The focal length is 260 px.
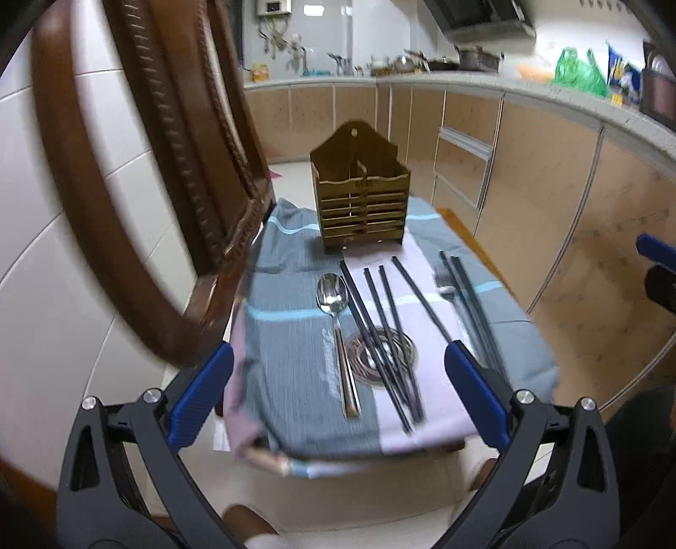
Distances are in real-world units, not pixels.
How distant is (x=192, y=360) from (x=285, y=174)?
6.530 ft

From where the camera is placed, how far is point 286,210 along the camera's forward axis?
518 mm

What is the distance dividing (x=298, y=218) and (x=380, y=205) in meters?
0.199

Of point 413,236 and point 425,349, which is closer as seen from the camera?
point 425,349

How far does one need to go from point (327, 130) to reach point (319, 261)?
2039mm

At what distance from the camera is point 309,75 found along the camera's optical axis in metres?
1.818

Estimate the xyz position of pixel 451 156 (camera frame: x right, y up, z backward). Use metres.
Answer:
(0.494, 0.490, -0.986)

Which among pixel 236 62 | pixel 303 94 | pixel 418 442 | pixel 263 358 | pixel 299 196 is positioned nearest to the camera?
pixel 418 442

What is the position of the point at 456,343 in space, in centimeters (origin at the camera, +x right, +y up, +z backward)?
(5.2, -3.3, -10.3)

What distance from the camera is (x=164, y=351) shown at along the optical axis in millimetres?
148

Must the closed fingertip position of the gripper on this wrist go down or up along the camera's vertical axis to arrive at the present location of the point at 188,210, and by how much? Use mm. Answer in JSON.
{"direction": "up", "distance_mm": 90}

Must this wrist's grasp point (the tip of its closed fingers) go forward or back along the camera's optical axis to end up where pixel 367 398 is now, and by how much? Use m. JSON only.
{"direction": "forward", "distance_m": 0.107}

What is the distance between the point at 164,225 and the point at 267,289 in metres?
0.664

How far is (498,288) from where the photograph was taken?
1.092ft

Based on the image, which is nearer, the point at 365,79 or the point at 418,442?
the point at 418,442

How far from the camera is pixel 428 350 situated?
27.4 cm

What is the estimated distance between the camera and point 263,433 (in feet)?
0.647

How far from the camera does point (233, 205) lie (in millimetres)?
310

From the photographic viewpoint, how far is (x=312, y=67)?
6.559 ft

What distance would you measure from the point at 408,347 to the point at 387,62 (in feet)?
7.701

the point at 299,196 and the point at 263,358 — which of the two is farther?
the point at 299,196

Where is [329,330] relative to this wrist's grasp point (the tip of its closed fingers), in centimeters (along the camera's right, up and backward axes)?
(-1.0, -4.1, -18.0)

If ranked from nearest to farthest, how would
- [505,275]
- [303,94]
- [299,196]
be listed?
[505,275] < [299,196] < [303,94]

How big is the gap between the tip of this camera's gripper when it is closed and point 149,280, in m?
0.131

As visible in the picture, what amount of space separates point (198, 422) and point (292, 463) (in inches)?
7.60

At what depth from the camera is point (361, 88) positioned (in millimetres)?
1831

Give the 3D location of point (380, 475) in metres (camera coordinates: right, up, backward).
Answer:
(0.101, -0.494, -0.467)
